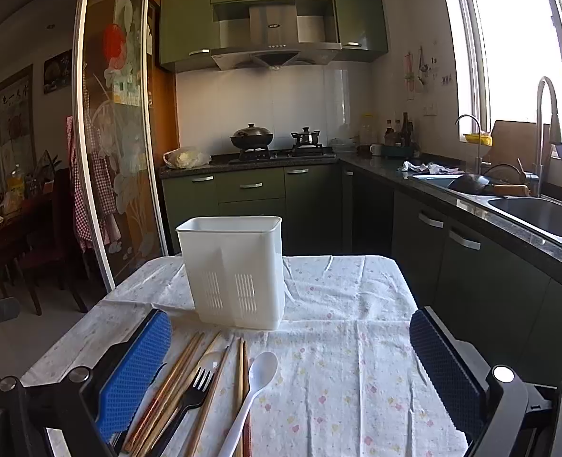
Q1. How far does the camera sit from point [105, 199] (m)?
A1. Estimated at 1.262 m.

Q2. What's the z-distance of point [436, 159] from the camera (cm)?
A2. Around 159.5 cm.

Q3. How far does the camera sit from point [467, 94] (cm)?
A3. 128.8 cm, roughly.

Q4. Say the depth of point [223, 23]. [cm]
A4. I'd estimate 206.9 cm.

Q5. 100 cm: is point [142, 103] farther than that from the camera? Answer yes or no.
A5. yes

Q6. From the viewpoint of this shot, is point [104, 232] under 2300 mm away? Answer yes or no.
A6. yes

